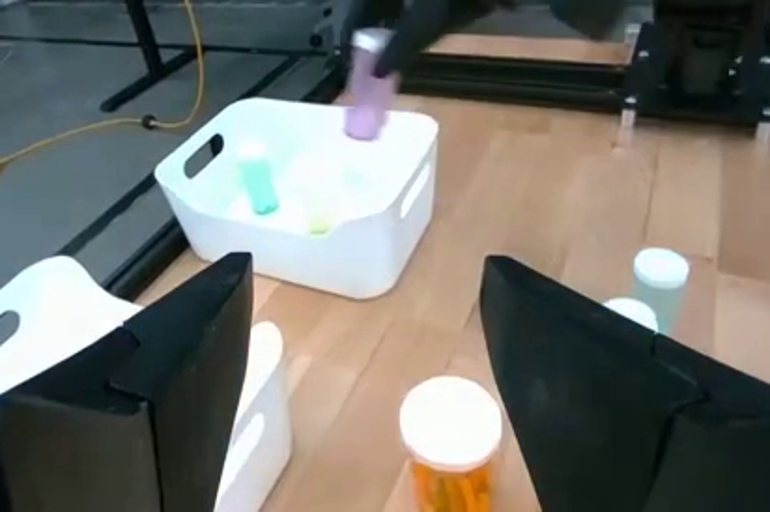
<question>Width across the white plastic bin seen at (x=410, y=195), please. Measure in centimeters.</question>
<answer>21.2 cm wide.</answer>
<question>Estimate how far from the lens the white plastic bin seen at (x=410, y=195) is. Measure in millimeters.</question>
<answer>Approximately 435 mm.</answer>
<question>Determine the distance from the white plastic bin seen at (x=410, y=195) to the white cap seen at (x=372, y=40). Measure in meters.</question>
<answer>About 0.134 m.</answer>
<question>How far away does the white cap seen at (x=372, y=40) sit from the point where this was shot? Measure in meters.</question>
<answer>I'd estimate 0.341 m.</answer>
